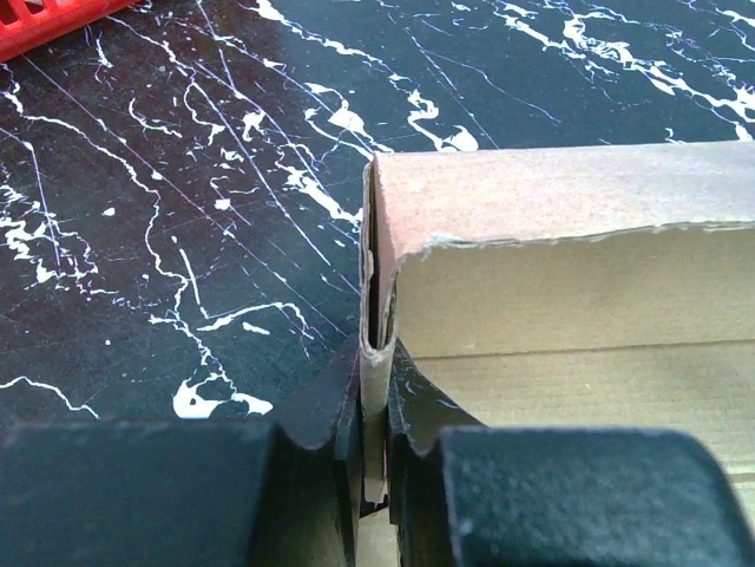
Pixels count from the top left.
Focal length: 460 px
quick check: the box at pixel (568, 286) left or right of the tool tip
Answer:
Right
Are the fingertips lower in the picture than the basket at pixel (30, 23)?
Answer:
Yes
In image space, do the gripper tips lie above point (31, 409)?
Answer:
Yes
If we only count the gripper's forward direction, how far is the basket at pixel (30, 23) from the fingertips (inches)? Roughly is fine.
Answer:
7 in
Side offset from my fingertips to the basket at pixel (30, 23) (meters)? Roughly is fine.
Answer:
Left 0.18 m
